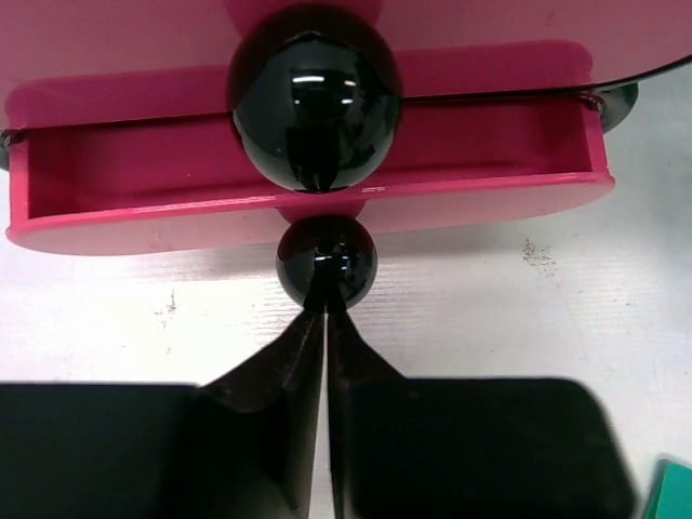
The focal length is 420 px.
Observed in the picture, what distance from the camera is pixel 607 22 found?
80 millimetres

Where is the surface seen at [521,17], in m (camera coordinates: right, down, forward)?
(0.033, -0.045, 0.076)

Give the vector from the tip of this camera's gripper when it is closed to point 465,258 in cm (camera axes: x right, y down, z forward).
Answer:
(7.2, -2.1, 7.6)

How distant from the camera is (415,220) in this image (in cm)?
13.8

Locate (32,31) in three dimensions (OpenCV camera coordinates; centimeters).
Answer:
(-5.3, -4.0, 7.2)

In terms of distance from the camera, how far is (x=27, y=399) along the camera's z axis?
0.033 metres

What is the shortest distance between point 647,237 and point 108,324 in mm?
292

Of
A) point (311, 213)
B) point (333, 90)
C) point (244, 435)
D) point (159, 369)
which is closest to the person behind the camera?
point (244, 435)

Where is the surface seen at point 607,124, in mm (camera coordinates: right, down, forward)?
(80, -43, 126)

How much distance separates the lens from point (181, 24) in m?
0.072

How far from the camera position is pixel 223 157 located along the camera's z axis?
0.460 feet

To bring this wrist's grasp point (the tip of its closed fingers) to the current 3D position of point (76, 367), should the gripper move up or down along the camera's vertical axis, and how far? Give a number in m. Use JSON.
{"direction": "down", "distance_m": 0.034}

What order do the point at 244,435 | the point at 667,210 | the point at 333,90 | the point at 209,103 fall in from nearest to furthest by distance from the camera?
the point at 244,435
the point at 333,90
the point at 209,103
the point at 667,210

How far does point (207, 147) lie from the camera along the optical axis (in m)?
0.141

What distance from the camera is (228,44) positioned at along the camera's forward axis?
0.078m

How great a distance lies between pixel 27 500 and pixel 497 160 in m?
0.138

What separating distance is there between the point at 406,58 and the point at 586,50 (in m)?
0.039

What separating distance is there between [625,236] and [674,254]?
0.029m

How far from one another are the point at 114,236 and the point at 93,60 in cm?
5.8

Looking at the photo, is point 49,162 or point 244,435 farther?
point 49,162

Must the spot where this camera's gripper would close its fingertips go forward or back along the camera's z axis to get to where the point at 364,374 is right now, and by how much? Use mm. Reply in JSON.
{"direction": "back", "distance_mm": 65}

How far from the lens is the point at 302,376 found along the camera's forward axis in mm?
84

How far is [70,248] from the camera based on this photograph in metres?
0.131

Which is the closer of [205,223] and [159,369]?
[205,223]

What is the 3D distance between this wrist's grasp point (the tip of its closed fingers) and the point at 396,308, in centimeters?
7.9

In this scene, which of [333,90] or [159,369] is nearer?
[333,90]

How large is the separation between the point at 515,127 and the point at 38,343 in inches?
9.39
